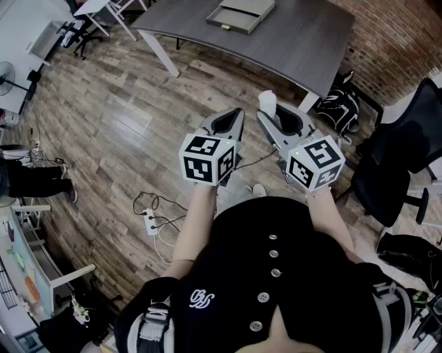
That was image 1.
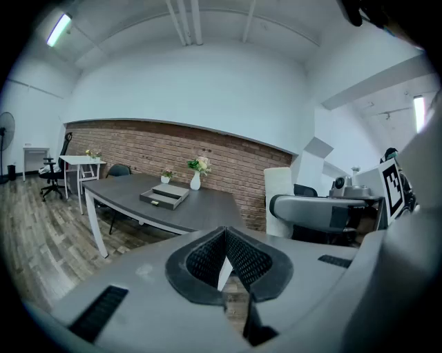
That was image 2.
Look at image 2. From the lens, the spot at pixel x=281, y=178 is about 106 millimetres away.
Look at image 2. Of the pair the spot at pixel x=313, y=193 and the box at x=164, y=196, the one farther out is the spot at pixel x=313, y=193.
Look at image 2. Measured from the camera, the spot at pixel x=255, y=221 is 1298 millimetres away.
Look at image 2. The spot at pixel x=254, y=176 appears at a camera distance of 1229 millimetres.
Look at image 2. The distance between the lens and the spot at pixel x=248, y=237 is 83 millimetres.
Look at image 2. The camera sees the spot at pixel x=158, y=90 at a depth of 935 millimetres.
